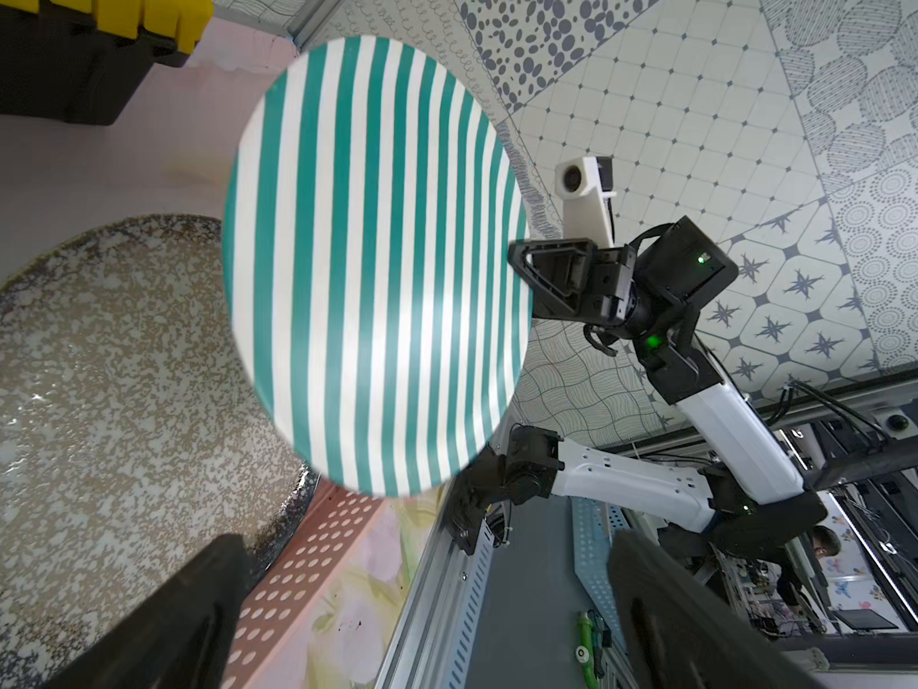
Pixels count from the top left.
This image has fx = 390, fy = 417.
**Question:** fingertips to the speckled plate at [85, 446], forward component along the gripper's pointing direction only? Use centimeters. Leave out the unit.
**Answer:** 10.2

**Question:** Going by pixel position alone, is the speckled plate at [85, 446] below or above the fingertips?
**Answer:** above

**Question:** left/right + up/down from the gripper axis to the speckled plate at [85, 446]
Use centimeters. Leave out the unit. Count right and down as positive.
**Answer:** (-18.9, 5.9)

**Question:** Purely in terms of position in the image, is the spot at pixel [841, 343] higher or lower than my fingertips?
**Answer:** higher

